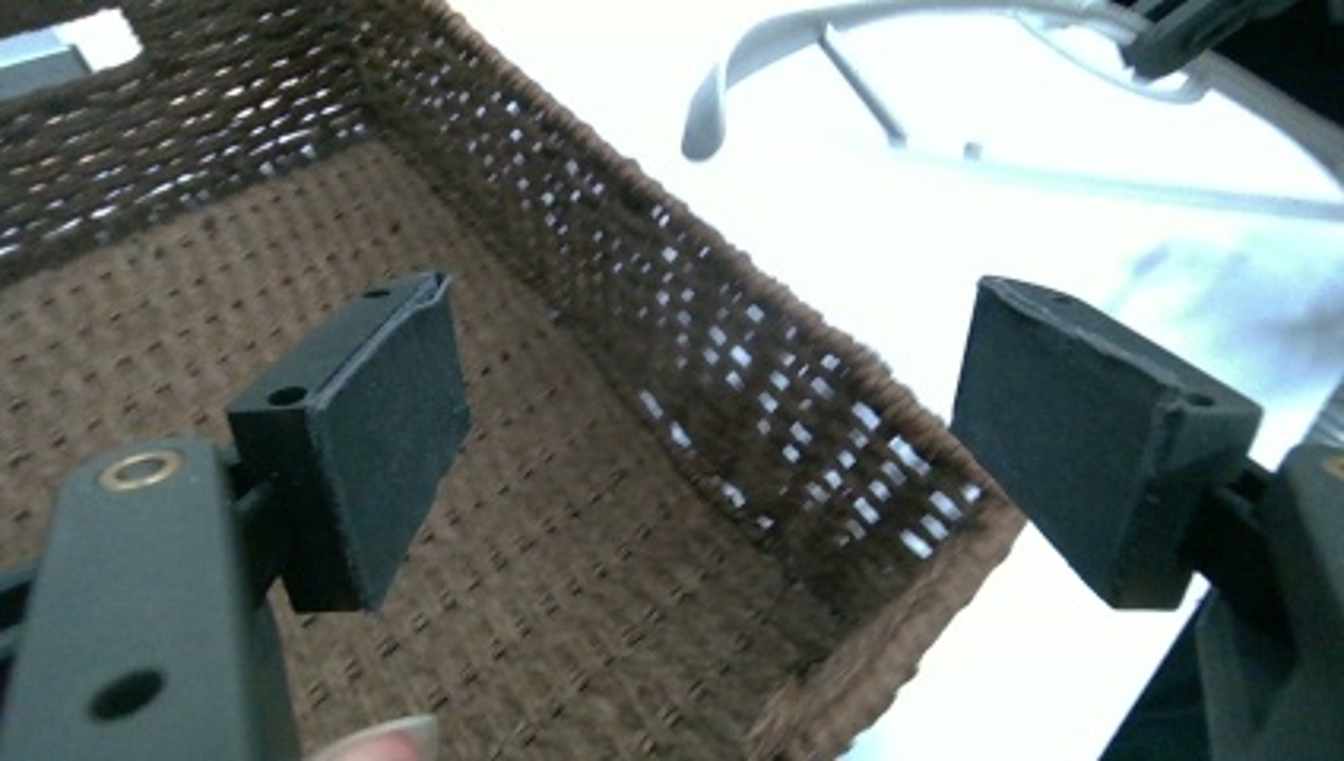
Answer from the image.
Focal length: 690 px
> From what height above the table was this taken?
25.5 centimeters
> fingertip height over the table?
17.1 centimeters
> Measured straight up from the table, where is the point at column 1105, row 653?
0.0 centimeters
